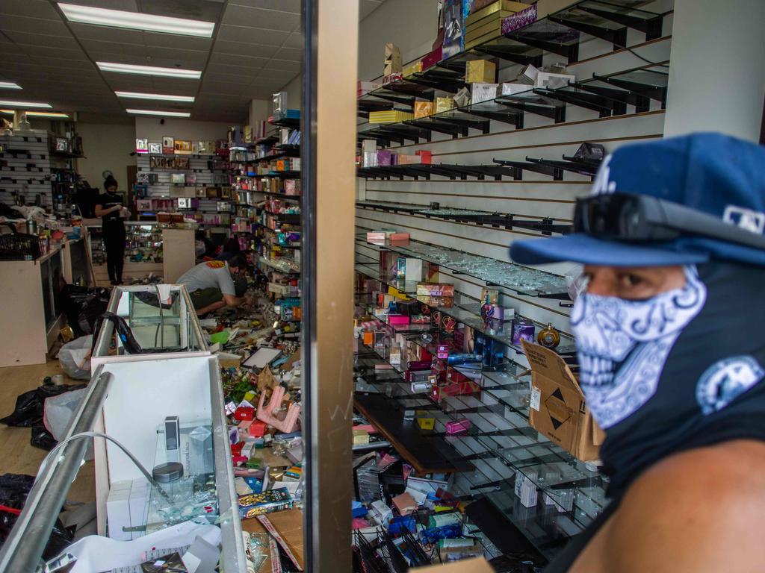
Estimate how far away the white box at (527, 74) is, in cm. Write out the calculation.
Opposite edges: (530, 63), (525, 84)
Physical span ≈ 10.1 cm
Span in pixels = √((530 − 525)² + (84 − 63)²) = 22 px
Focal length ≈ 550 px
Distance from the camera = focal length × physical span ÷ span in pixels = 550 × 10.1 ÷ 22 = 252.5 cm
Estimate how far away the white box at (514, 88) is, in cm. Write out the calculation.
Opposite edges: (499, 89), (532, 89)
Physical span ≈ 15.5 cm
Span in pixels = 532 − 499 = 33 px
Distance from the camera = focal length × physical span ÷ span in pixels = 550 × 15.5 ÷ 33 = 258.3 cm
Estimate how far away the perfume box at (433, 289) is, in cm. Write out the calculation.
Opposite edges: (416, 289), (454, 290)
Physical span ≈ 25.8 cm
Span in pixels = √((454 − 416)² + (290 − 289)²) = 38 px
Distance from the camera = focal length × physical span ÷ span in pixels = 550 × 25.8 ÷ 38 = 373.4 cm
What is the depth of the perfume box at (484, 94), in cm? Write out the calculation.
Opposite edges: (471, 93), (497, 93)
Physical span ≈ 14.2 cm
Span in pixels = 497 − 471 = 26 px
Distance from the camera = focal length × physical span ÷ span in pixels = 550 × 14.2 ÷ 26 = 300.4 cm
